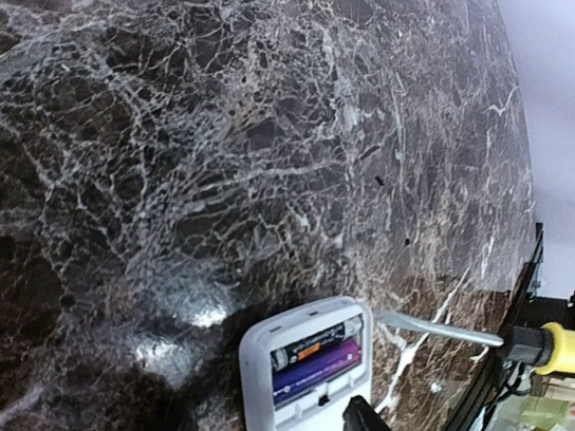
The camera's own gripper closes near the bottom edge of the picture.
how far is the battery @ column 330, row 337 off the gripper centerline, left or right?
Right by 0.020 meters.
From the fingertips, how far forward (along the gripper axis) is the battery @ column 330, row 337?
0.032 meters.
